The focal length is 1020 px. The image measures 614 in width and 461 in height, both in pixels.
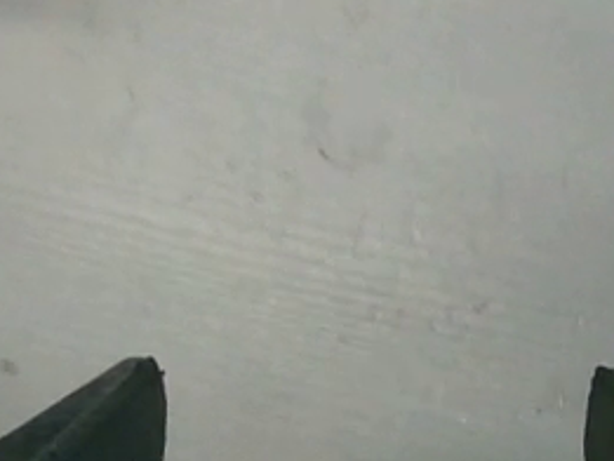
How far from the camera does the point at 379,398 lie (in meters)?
0.25

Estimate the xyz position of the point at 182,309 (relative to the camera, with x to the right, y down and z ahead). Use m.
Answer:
(-0.031, 0.020, 0.261)

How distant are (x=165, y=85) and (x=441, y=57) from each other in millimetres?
72

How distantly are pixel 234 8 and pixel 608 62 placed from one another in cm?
9.9

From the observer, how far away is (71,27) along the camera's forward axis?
0.28 metres

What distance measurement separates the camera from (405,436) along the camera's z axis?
248mm

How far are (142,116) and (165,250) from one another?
1.43 inches

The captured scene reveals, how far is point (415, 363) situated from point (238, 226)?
57mm

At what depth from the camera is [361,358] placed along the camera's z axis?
9.96 inches

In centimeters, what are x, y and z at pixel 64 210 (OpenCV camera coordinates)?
(-6.2, -0.5, 27.0)

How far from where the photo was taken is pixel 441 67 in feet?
0.87

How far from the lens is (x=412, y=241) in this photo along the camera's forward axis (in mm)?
257

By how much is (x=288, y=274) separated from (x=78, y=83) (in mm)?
76

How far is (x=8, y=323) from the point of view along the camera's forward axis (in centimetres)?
26.7

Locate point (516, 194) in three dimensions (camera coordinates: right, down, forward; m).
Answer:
(0.053, -0.009, 0.255)

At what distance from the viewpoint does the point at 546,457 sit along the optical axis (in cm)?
24.2

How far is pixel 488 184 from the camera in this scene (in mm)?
257
